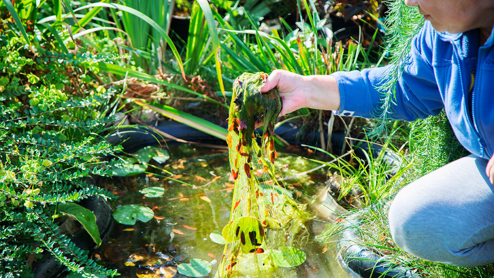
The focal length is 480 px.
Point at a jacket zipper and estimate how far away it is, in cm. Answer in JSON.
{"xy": [473, 99], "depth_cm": 109.6}
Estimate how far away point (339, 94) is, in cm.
130.5
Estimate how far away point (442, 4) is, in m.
1.04
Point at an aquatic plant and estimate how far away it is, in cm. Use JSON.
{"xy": [248, 187], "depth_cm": 128.7}
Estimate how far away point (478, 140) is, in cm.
111.5
